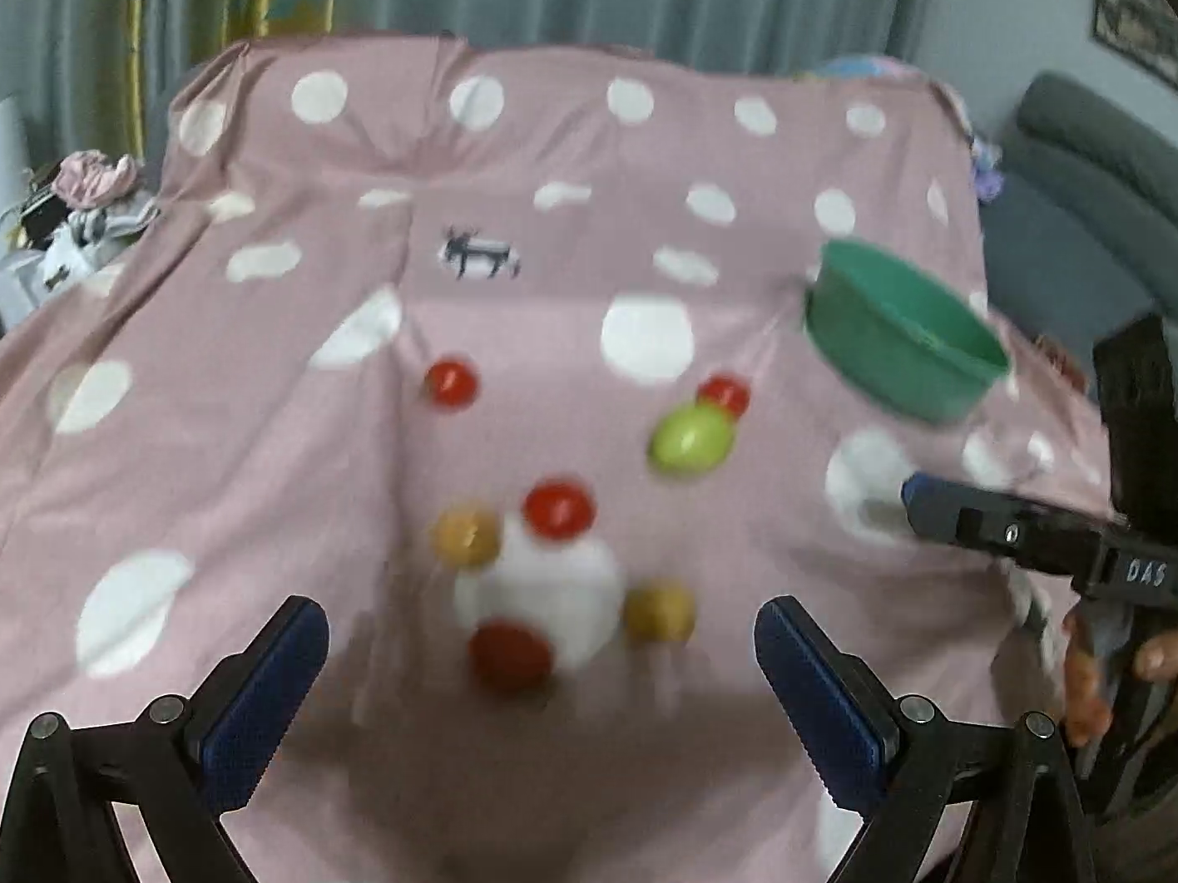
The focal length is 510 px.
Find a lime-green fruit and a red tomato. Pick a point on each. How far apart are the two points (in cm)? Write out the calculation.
Lime-green fruit: at (694, 440), depth ≈ 24.1 cm
Red tomato: at (559, 507), depth ≈ 20.6 cm
Difference in the image plane ≈ 7.2 cm
Depth difference = 24.1 - 20.6 = 3.5 cm
Distance = sqrt(difference in the image plane^2 + depth difference^2) = sqrt(7.2^2 + 3.5^2) = 8.0 cm
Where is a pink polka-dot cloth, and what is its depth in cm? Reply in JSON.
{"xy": [208, 436], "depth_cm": 22.9}
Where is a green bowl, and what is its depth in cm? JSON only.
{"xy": [892, 327], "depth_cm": 29.1}
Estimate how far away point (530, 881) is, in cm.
10.8
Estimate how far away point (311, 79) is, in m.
0.43
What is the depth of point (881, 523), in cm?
23.1
